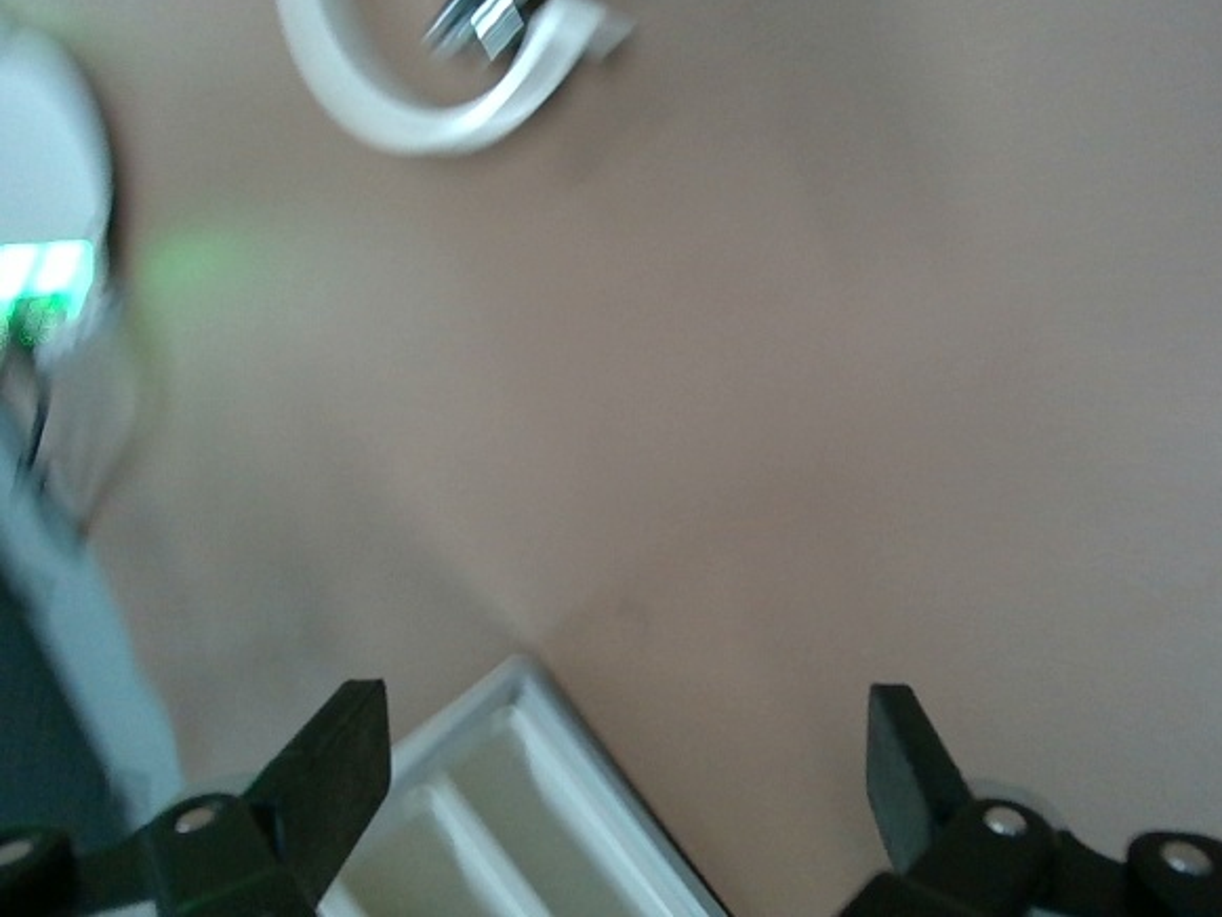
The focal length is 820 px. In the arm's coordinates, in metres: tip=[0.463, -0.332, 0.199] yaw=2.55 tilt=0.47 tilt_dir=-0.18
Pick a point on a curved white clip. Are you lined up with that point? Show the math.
Curved white clip: at (348, 76)
Where the gripper would land: (859, 448)
Gap right in the picture ≈ -0.249 m
Gap up in the picture ≈ 0.161 m
Picture right, in the arm's axes = (cos(yaw), sin(yaw)) = (cos(2.55), sin(2.55)) = (-0.830, 0.558)
Picture up, in the arm's axes = (-sin(yaw), cos(yaw)) = (-0.558, -0.830)
Move = gap right × picture right + gap up × picture up = -0.249 × (-0.830, 0.558) + 0.161 × (-0.558, -0.830) = (0.117, -0.273) m
Goal = tip + move = (0.463, -0.332) + (0.117, -0.273) = (0.580, -0.605) m
Distance to move = √(0.117² + (-0.273)²) = 0.297 m
Lined up (within 0.02 m)? 0.297 ≥ 0.02, so no
